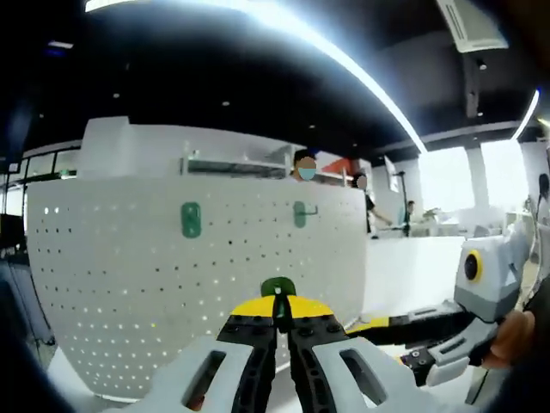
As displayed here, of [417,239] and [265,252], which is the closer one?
[265,252]

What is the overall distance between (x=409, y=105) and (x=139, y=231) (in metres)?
3.862

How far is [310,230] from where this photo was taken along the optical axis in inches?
13.01

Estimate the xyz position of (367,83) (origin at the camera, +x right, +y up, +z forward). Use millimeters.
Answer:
(1105, 1578, 1672)

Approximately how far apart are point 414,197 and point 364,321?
4.771 metres

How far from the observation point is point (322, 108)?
2693 millimetres

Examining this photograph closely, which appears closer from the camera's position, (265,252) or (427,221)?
(265,252)

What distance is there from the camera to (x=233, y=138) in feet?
9.185

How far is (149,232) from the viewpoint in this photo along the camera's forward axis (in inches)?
7.05

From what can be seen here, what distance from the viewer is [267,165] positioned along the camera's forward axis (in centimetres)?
258.3

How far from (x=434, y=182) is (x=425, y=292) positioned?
4.675 meters

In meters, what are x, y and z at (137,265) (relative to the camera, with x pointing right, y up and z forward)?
(-0.171, -0.066, 0.166)

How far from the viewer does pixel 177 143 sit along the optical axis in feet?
7.478

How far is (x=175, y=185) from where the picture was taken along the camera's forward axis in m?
0.202

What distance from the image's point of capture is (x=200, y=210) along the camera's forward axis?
0.724 ft

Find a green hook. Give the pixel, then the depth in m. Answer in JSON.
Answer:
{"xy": [278, 286], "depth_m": 0.114}

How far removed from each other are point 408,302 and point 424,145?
5.011 meters

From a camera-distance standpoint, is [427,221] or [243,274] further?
[427,221]
